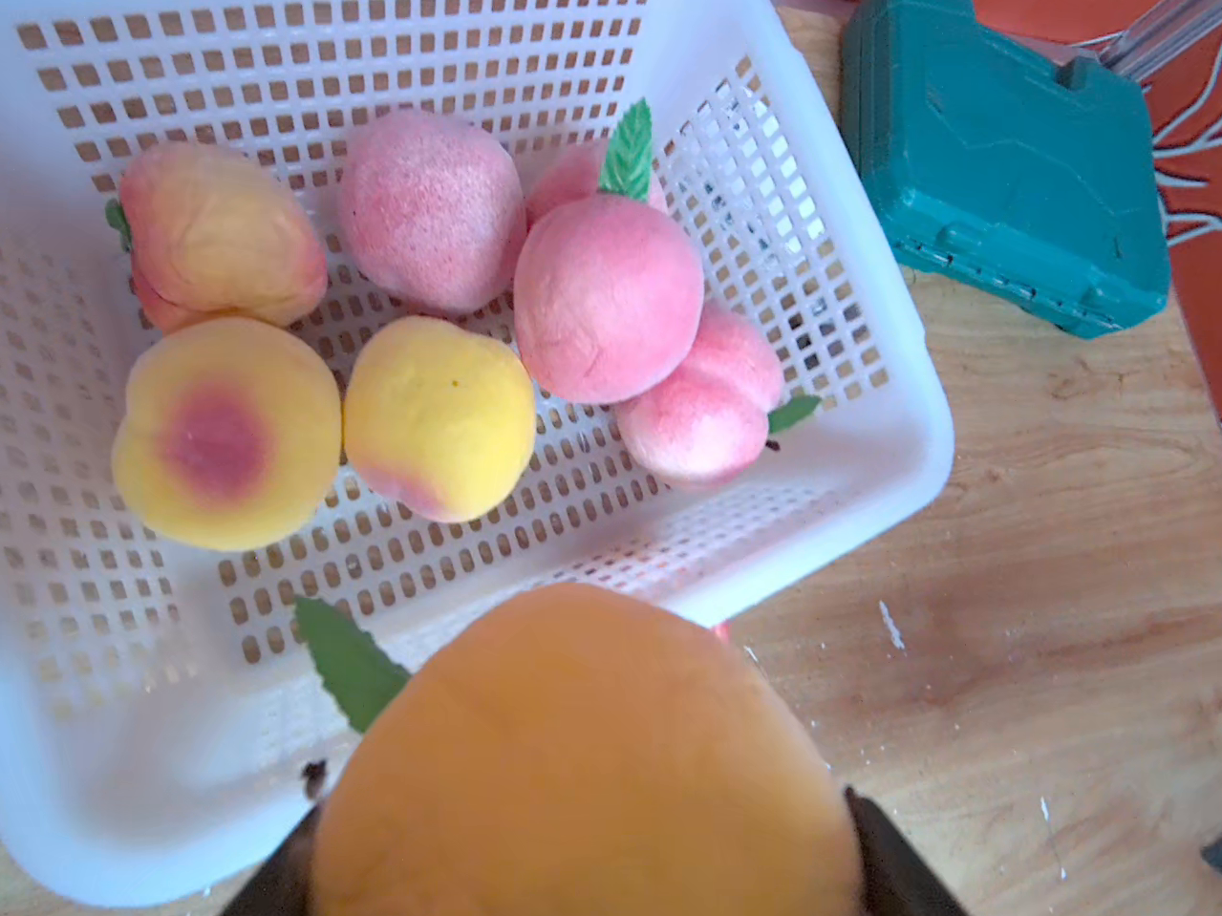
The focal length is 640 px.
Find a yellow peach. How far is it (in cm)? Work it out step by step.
Location: (225, 440)
Endpoints: (207, 547), (253, 320)
Apparent span = √((253 - 207)² + (547 - 320)²) = 232 px
Actual span ≈ 7.7 cm
Distance = focal length × actual span / apparent span = 640 × 7.7 / 232 = 21.2 cm
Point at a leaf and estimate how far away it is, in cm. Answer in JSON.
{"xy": [627, 159], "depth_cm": 24.5}
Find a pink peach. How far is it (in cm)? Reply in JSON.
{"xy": [429, 202], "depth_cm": 25.7}
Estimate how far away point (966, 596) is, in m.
0.399
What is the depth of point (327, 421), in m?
0.239
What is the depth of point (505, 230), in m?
0.276
